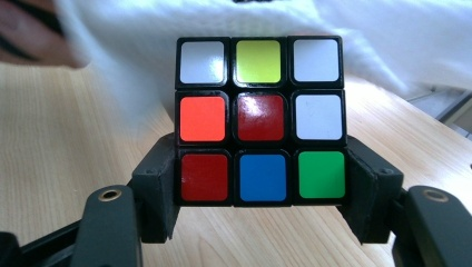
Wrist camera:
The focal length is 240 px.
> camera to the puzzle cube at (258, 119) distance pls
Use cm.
It's about 8.1 cm away.
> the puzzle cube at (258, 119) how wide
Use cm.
I'd put it at 5.7 cm.
